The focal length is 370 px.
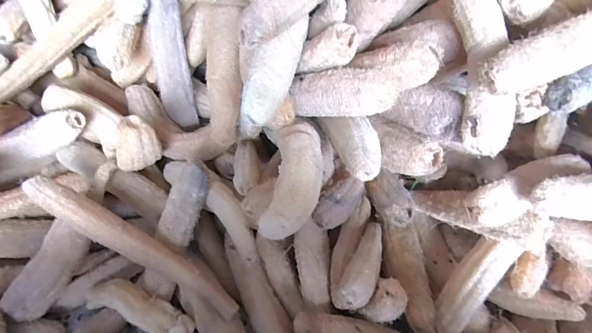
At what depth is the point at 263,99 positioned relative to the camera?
58.8 centimetres

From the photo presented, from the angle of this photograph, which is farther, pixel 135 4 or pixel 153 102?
pixel 153 102

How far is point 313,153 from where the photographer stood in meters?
0.619

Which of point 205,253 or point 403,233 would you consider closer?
point 403,233

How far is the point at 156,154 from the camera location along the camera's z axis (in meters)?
0.729

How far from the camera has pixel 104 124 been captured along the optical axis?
80.6 centimetres

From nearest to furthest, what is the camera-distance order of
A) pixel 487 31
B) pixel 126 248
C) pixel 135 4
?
pixel 487 31
pixel 126 248
pixel 135 4

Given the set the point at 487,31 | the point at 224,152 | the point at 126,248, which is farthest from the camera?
the point at 224,152

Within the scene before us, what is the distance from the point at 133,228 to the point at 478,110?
2.057 ft

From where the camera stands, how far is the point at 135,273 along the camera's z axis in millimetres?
830

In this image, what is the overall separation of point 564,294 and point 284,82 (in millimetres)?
600

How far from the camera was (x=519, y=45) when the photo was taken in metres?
0.508

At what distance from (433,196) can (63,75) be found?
0.928m

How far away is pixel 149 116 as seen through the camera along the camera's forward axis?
862 mm

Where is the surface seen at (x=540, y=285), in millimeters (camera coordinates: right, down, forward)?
(430, 209, 641)

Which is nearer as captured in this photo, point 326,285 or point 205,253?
point 326,285

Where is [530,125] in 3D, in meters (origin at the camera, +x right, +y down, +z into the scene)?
(0.514, -0.089, 0.812)

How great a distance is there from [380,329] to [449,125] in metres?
0.377

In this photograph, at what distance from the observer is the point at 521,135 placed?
833 millimetres

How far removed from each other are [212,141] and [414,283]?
19.85 inches

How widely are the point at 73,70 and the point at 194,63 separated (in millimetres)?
312

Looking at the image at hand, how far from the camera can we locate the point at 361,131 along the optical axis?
601 mm

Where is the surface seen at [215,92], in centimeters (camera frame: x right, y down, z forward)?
(-16.8, -15.5, 76.7)
